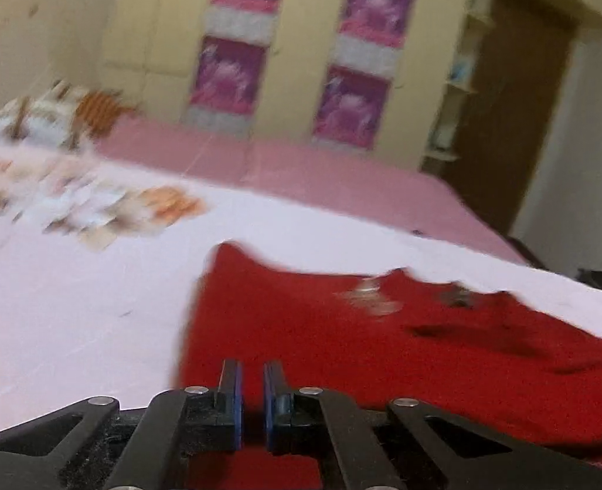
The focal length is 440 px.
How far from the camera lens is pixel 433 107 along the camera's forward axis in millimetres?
2645

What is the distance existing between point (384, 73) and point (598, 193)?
5.856 ft

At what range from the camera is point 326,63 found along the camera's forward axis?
2.486m

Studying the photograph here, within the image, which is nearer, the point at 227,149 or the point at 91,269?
the point at 91,269

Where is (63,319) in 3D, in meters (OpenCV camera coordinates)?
(-0.139, 0.043, 0.231)

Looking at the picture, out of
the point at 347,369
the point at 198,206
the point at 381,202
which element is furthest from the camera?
the point at 381,202

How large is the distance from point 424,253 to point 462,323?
15.3 centimetres

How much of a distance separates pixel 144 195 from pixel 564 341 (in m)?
0.420

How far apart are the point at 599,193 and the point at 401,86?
1.656 meters

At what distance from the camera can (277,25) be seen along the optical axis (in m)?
2.364

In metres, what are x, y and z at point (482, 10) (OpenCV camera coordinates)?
(1.378, -1.741, 2.766)

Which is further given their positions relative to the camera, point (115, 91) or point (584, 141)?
point (584, 141)

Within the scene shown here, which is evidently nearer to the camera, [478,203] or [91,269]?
[91,269]

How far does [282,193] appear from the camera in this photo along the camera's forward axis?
129.3cm

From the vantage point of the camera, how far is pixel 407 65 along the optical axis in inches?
99.16

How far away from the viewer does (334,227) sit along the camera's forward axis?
0.471 meters

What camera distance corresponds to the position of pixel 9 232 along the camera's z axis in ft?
0.953

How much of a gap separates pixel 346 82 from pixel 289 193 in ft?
4.997

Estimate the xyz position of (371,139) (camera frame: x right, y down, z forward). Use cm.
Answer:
(45.0, -66.0, 271.0)

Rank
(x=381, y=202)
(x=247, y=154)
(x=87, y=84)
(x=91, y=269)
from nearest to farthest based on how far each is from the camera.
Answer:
(x=91, y=269) → (x=381, y=202) → (x=247, y=154) → (x=87, y=84)

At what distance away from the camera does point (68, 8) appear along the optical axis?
166.0 centimetres

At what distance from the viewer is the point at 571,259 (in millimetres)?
2909

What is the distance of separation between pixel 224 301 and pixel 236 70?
2.474 metres
